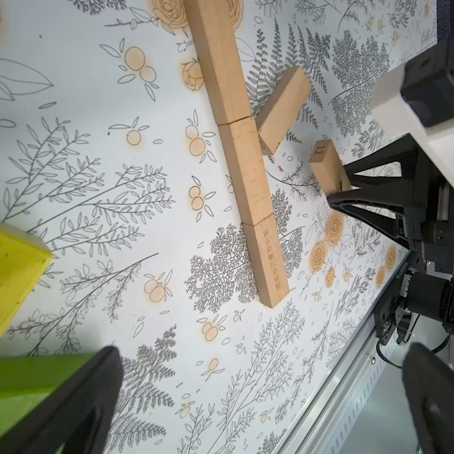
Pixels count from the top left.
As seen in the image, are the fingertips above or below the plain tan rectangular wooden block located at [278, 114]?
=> Below
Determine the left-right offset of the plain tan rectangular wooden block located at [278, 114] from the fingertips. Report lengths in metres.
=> Right 0.017 metres
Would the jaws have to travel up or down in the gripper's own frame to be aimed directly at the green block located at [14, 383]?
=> Down
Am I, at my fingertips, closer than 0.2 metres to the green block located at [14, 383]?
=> Yep
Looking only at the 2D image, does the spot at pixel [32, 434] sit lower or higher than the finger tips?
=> Lower
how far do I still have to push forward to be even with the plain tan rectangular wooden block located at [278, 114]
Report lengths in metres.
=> 0.174 metres
